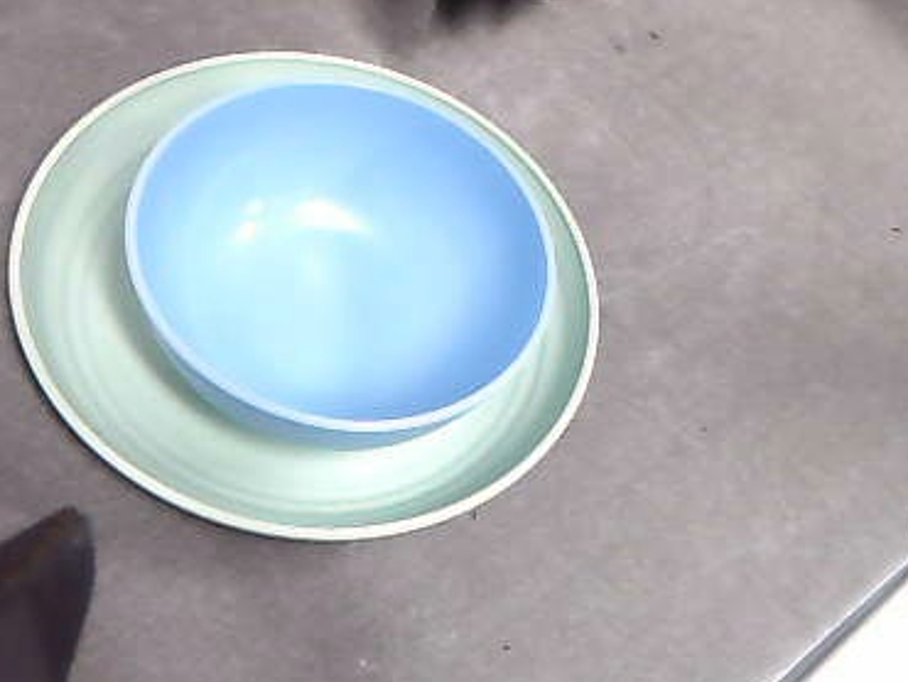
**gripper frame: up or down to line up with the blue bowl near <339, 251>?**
For pointing at the blue bowl near <339, 251>, the required vertical shift in gripper coordinates is down.

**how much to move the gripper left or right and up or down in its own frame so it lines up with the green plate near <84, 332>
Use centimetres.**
Go 14.3 centimetres to the left and 8.0 centimetres down.

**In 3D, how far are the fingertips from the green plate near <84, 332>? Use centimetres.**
I'd put it at 28.8 centimetres.

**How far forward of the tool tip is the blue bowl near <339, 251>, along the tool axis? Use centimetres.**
28.6 centimetres more.

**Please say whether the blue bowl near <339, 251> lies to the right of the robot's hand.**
No.

